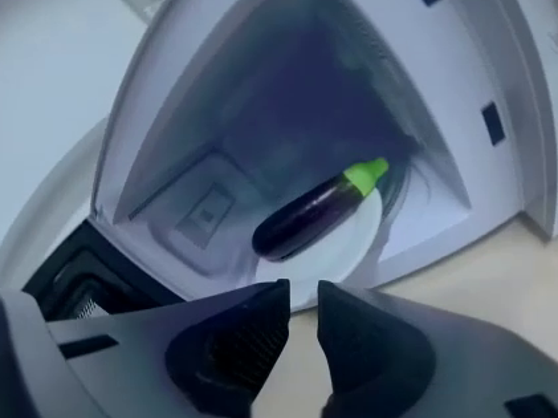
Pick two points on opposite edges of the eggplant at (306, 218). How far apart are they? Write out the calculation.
Physical size ≈ 17.7 cm
Edge pixels: (256, 252), (387, 165)
Apparent size = √((387 - 256)² + (252 - 165)²) = 157 px
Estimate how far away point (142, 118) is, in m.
0.097
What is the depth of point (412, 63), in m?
0.079
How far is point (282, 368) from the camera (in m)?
0.170
